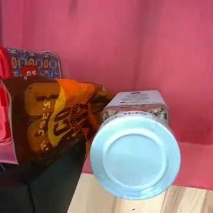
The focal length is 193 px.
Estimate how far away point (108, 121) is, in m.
0.091
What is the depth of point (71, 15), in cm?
18.2
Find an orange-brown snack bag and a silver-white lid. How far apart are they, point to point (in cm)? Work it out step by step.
Orange-brown snack bag: at (56, 115), depth ≈ 10.9 cm
Silver-white lid: at (134, 155), depth ≈ 8.9 cm
Gap in the image plane ≈ 4.8 cm
Depth gap = 10.9 - 8.9 = 2.0 cm
Total distance = sqrt(gap in the image plane^2 + depth gap^2) = sqrt(4.8^2 + 2.0^2) = 5.2 cm
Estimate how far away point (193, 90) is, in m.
0.190
